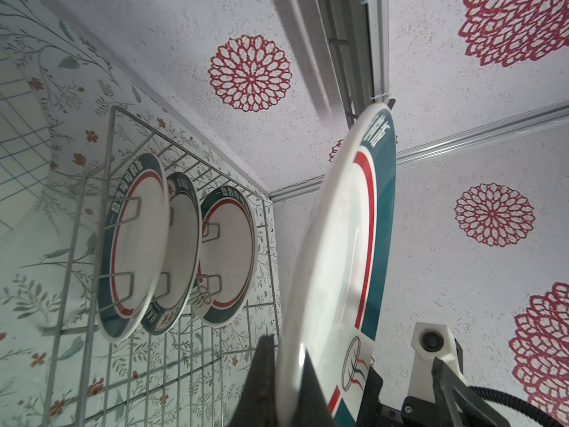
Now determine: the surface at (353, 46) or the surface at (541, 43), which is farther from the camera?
The surface at (541, 43).
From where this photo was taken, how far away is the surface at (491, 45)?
47.8 cm.
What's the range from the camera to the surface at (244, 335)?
55.2 cm.
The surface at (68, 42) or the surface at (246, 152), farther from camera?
The surface at (246, 152).
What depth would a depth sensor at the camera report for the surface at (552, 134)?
66.6 cm.
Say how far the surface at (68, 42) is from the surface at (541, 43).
83.7 cm.
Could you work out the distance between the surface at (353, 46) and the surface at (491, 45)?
37.6 cm.
